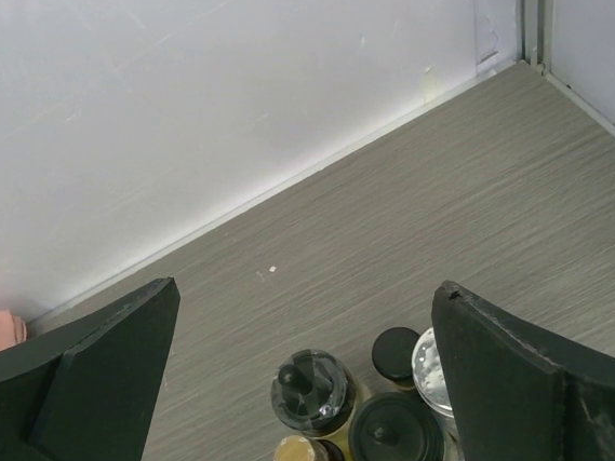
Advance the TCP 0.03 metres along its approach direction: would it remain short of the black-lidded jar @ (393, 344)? yep
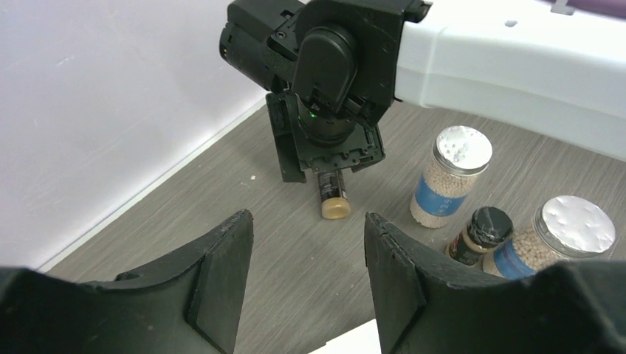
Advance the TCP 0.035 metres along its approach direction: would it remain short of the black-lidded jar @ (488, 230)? yep
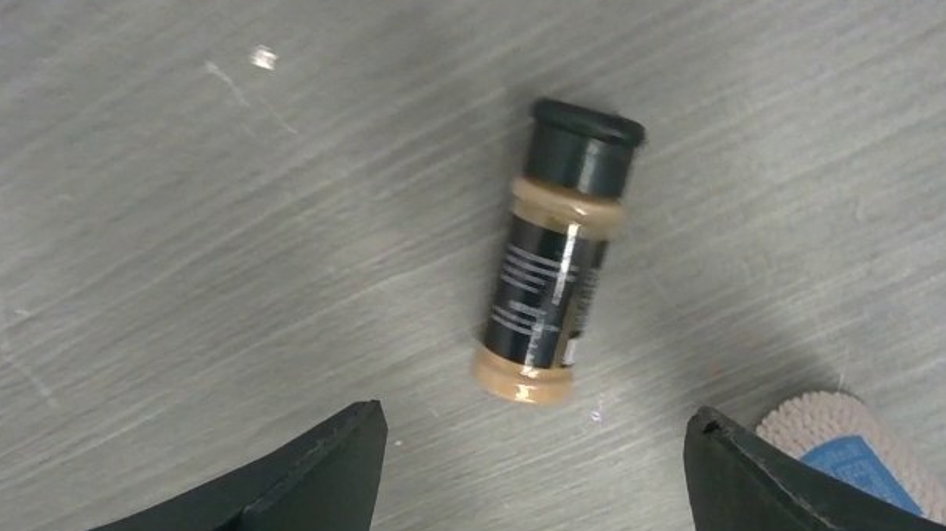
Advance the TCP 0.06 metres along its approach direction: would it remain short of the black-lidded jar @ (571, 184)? yep
